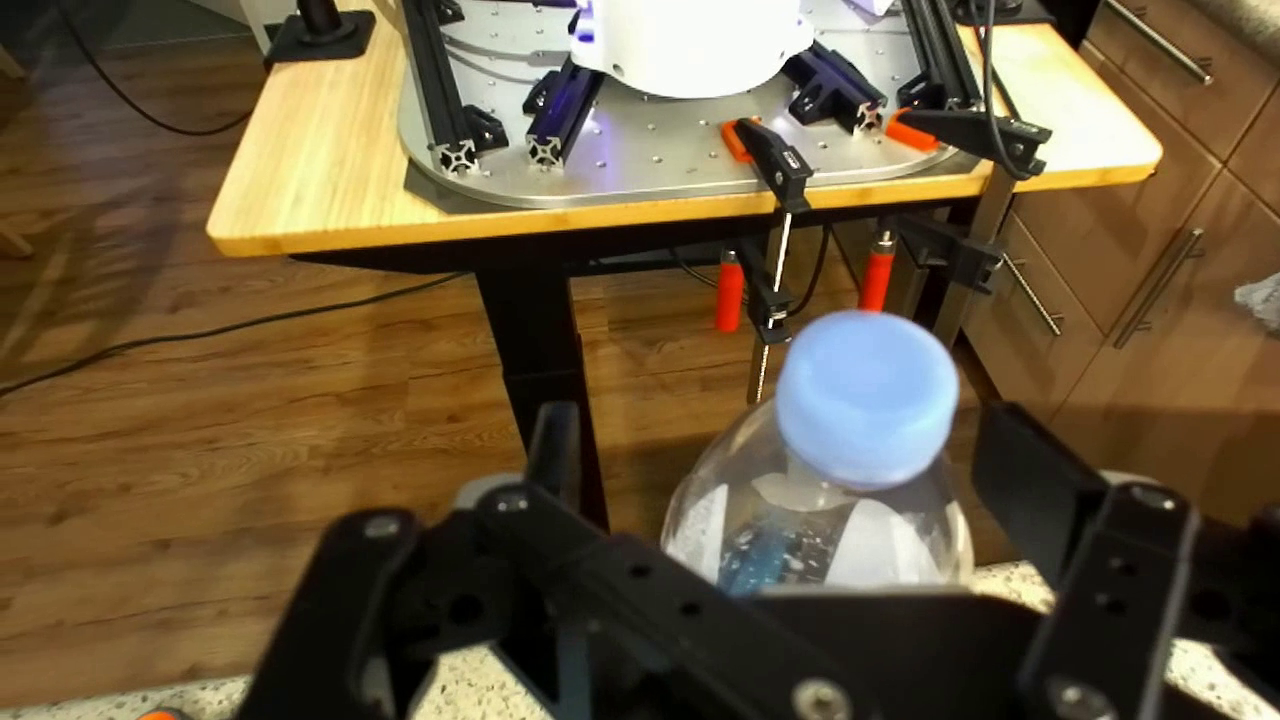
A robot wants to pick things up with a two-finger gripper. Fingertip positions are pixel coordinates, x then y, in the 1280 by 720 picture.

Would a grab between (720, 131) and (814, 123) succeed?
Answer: No

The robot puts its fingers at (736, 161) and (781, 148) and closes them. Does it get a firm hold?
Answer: Yes

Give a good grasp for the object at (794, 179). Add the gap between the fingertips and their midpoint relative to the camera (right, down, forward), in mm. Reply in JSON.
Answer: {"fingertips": [[725, 148], [820, 186]], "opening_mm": 75, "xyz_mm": [86, -132, 497]}

